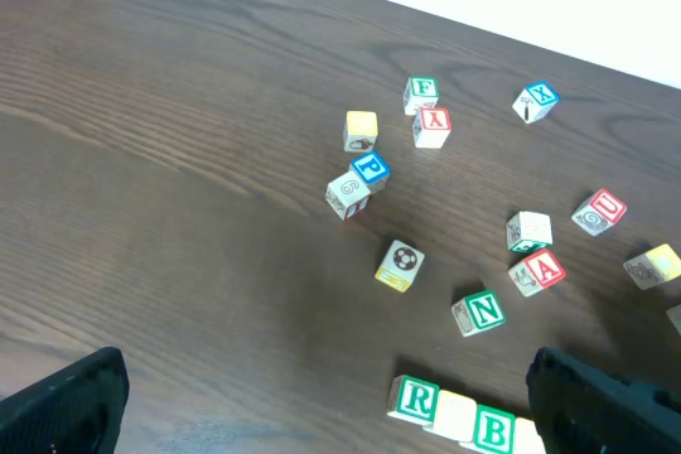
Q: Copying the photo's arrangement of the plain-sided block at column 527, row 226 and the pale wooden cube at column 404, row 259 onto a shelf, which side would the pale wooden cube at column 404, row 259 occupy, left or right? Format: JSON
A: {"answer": "left"}
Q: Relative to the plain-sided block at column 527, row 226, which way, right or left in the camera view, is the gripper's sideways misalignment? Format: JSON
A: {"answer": "left"}
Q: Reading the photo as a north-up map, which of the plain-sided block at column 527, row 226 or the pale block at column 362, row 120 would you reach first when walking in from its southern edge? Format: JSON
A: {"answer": "the plain-sided block"}
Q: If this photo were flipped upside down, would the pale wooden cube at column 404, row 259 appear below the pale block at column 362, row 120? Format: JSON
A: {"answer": "no"}
